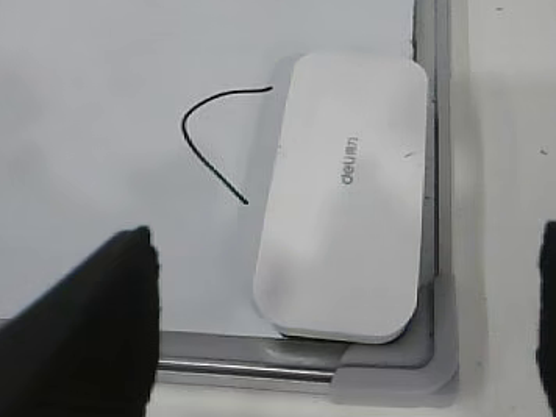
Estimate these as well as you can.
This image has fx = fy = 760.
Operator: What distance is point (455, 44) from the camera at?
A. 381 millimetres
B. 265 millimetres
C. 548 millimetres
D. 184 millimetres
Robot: A
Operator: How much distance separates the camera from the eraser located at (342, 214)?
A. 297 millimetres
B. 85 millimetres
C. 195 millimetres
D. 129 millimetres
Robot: A
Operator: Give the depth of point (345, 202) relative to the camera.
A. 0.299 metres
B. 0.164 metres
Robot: A
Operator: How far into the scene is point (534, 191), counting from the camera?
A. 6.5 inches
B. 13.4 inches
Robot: B
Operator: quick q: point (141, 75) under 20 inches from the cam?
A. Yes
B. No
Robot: A
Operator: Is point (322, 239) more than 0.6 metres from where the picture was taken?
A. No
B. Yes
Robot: A
